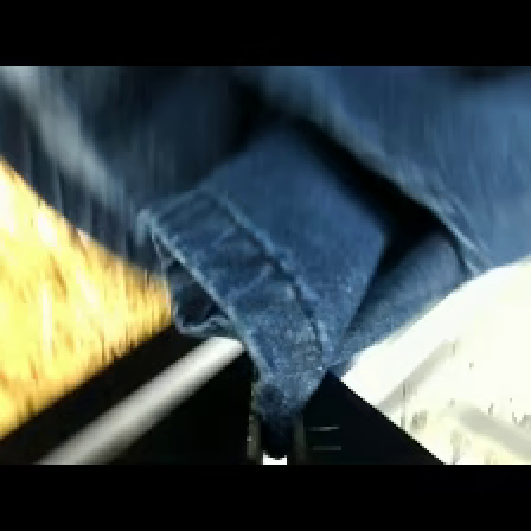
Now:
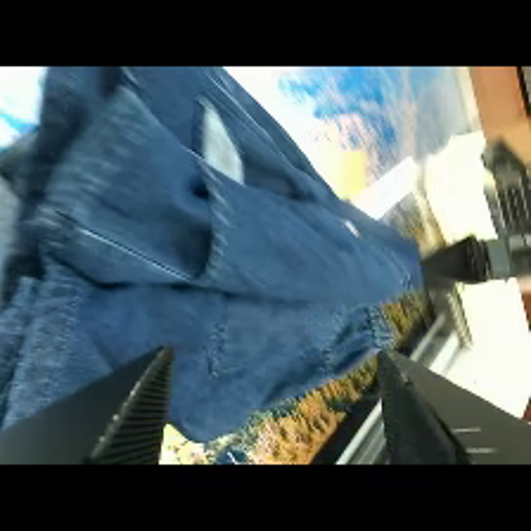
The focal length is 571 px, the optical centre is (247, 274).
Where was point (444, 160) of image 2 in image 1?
out of view
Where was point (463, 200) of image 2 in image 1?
out of view
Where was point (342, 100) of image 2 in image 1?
out of view
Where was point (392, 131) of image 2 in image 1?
out of view
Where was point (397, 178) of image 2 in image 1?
out of view
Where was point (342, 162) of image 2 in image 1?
out of view
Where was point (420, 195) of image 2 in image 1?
out of view
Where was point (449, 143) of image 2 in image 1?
out of view
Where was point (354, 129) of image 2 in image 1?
out of view
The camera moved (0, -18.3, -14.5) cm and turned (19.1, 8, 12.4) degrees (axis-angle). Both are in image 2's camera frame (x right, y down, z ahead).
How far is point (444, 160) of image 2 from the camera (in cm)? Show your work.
In image 1: out of view, so can't triangulate
Estimated depth: about 102.9 cm
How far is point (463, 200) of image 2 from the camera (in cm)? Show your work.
In image 1: out of view, so can't triangulate
Estimated depth: about 106.9 cm
